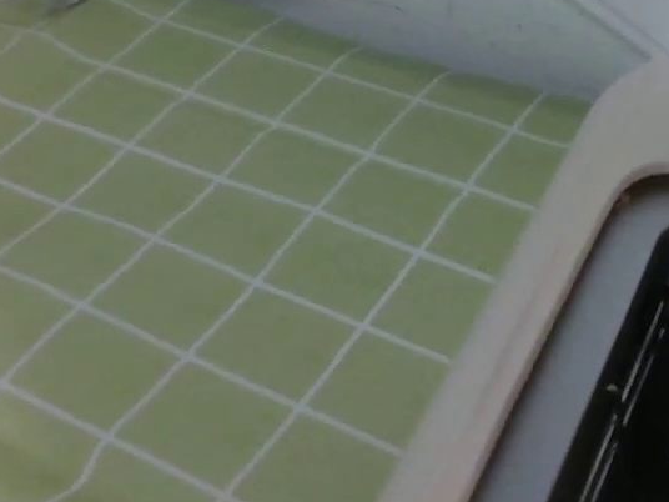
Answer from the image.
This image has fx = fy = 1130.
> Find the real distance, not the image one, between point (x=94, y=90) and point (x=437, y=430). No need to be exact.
41 centimeters
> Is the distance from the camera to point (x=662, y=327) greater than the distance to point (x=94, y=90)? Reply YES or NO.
NO
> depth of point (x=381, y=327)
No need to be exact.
41 centimeters
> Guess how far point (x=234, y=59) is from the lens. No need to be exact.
55 centimeters
